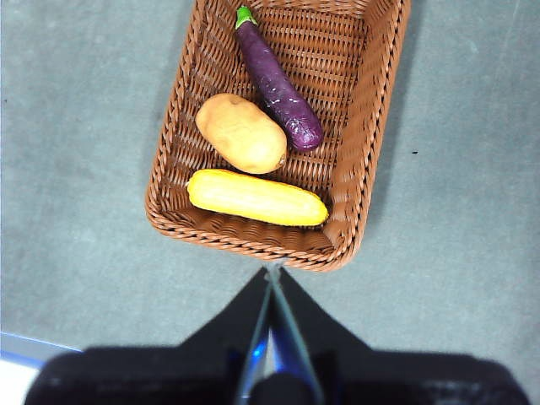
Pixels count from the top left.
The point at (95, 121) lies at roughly 42 centimetres from the camera.
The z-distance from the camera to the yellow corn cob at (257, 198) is 34 centimetres.
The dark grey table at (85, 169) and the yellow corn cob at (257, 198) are 21 centimetres apart.
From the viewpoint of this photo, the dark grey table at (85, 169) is 42 centimetres away.
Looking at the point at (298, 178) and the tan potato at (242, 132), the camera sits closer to the tan potato at (242, 132).
